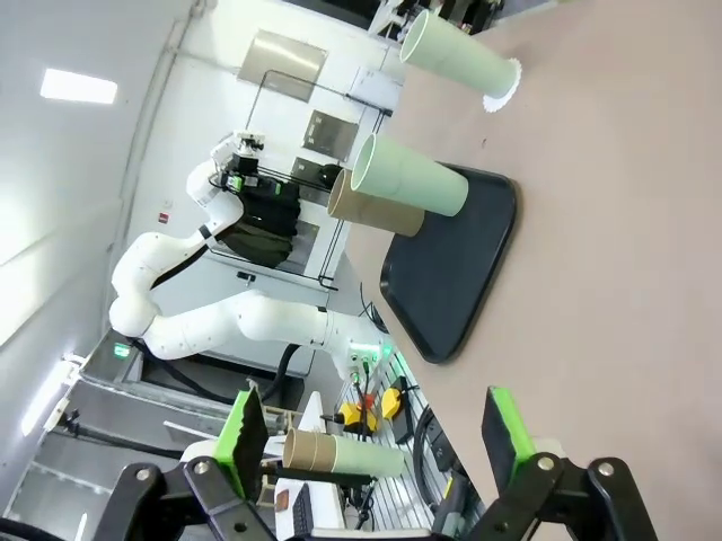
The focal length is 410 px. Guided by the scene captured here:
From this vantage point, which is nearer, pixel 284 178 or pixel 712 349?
pixel 712 349

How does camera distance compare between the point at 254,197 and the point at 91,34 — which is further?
the point at 254,197

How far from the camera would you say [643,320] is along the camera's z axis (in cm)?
26.5

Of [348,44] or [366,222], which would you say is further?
[348,44]

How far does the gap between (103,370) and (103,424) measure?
126.4 cm

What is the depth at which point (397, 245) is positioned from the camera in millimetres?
782

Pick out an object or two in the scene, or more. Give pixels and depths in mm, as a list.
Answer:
- white lacy coaster [498,103]: 549 mm

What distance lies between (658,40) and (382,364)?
0.913 meters

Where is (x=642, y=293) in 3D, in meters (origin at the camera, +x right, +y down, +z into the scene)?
(0.221, 0.007, 0.272)

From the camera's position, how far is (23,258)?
1.963m

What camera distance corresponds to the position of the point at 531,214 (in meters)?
0.431

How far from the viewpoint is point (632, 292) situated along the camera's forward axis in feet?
0.922

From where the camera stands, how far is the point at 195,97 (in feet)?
12.085

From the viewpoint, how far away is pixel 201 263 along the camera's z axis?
4256 mm

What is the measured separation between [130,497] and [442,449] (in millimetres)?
682

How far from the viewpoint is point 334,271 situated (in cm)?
466.6

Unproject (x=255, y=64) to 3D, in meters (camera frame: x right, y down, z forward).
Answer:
(-1.115, -2.263, 3.680)

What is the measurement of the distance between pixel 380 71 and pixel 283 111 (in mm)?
1111
